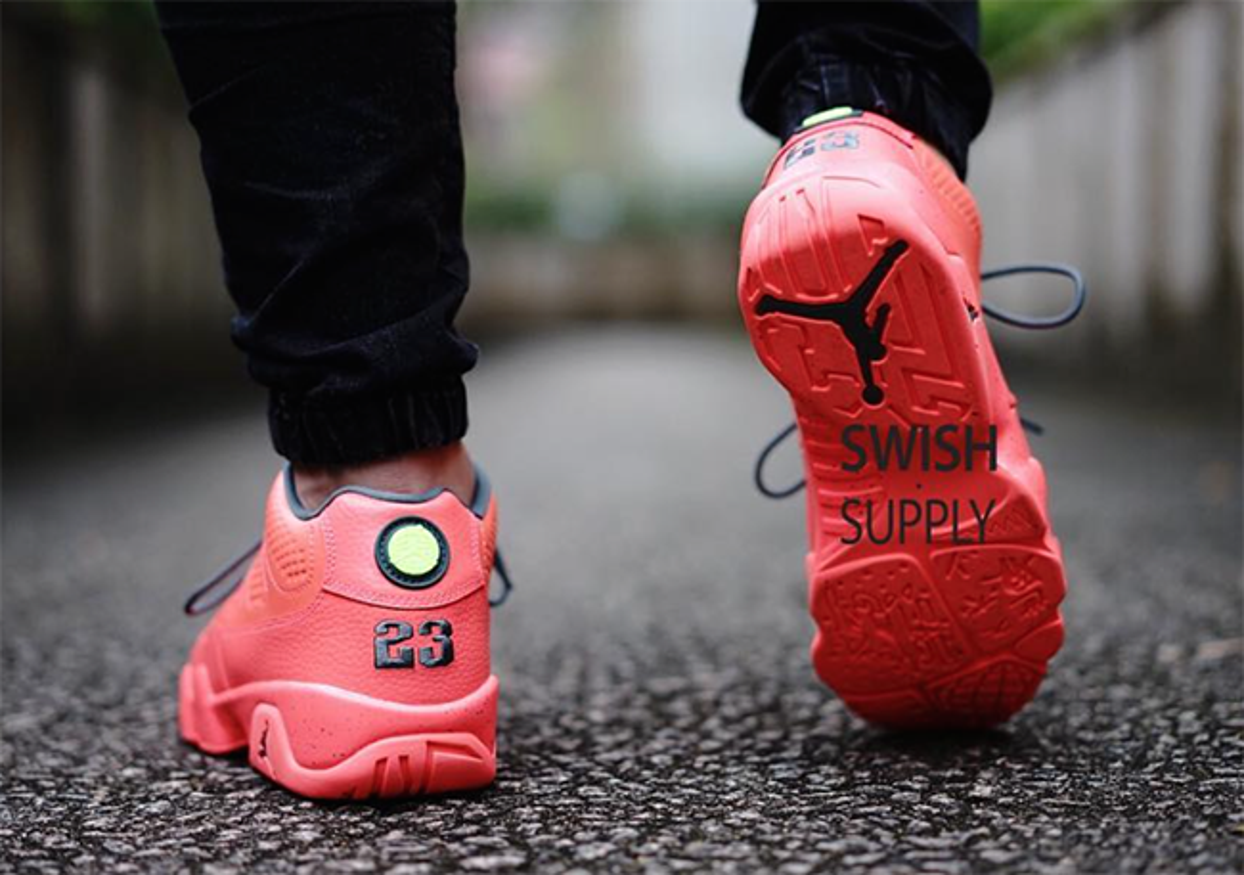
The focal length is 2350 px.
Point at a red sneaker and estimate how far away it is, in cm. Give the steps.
Position in the image: (900, 431)
Edges: (831, 115), (969, 724)
Span in the image = sqrt((969 - 831)^2 + (724 - 115)^2) = 624 px
Physical span: about 27.3 cm
Distance = focal length * physical span / span in the image = 2350 * 27.3 / 624 = 102.8 cm
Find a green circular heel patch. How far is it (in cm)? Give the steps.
Position in the image: (412, 552)
Edges: (381, 535), (444, 571)
Span in the image = sqrt((444 - 381)^2 + (571 - 535)^2) = 73 px
Physical span: about 3.2 cm
Distance = focal length * physical span / span in the image = 2350 * 3.2 / 73 = 103.0 cm
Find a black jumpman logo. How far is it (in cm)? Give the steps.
Position in the image: (852, 318)
Edges: (848, 297), (875, 404)
Span in the image = sqrt((875 - 848)^2 + (404 - 297)^2) = 110 px
Physical span: about 4.8 cm
Distance = focal length * physical span / span in the image = 2350 * 4.8 / 110 = 102.5 cm
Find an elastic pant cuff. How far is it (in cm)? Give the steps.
Position in the image: (881, 98)
Edges: (791, 77), (977, 125)
Span in the image = sqrt((977 - 791)^2 + (125 - 77)^2) = 192 px
Physical span: about 8.9 cm
Distance = focal length * physical span / span in the image = 2350 * 8.9 / 192 = 108.9 cm
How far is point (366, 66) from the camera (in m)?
1.018
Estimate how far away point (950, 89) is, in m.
1.107
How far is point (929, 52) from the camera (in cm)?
108.7
